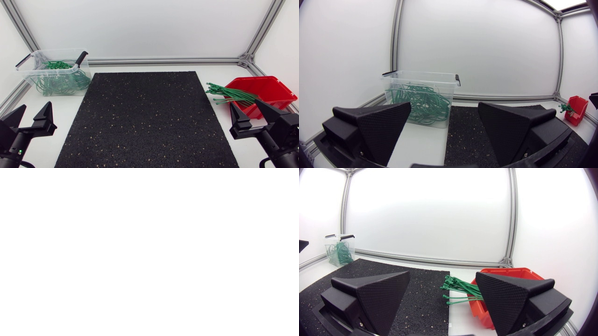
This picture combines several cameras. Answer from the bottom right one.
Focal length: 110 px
Prompt: What is the distance between the camera and the red box at (479, 310), in millimeters?
Response: 199

Prompt: Tell me which of the spot at pixel (428, 177) and the spot at pixel (454, 305) sits nearer to the lens.
Response: spot at pixel (454, 305)

Prompt: Compute the depth of the spot at pixel (445, 245) in camera coordinates. (Unit: millimeters)
Response: 629

Prompt: is the camera less than 400 mm away from the spot at pixel (462, 258)
Response: nope

Prompt: Depth reading at the spot at pixel (372, 206), in millimeters?
Response: 598

Prompt: What is the distance between the camera and the spot at pixel (489, 203), in millimeters?
Response: 558

Prompt: is the spot at pixel (443, 247) closer than 900 mm to the camera
Response: yep

Prompt: The spot at pixel (443, 247) from the red box at (479, 310), distance, in millimeters?
Response: 463

